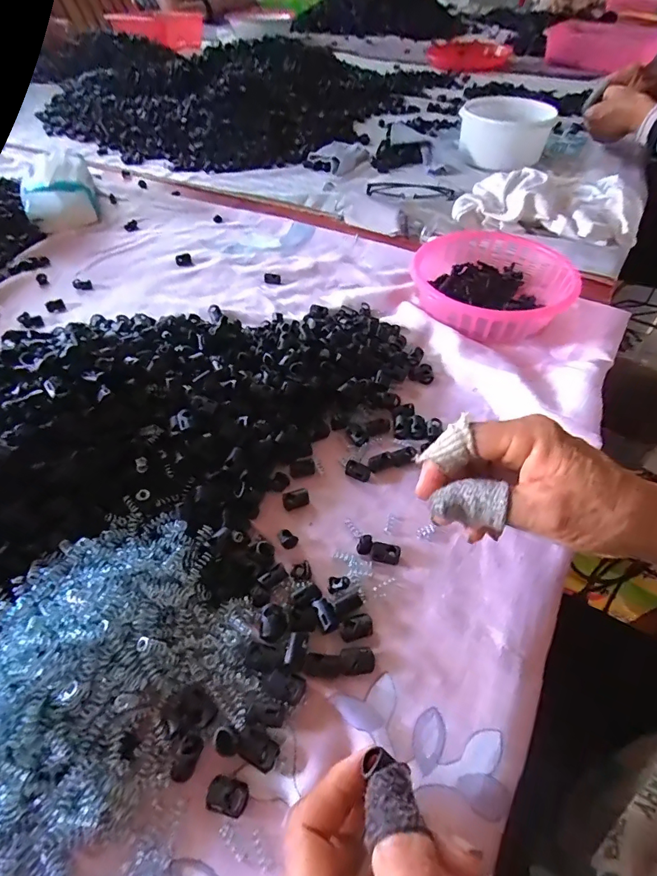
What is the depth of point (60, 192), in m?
0.63
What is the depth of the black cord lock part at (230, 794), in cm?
21.8
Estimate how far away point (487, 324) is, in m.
0.47
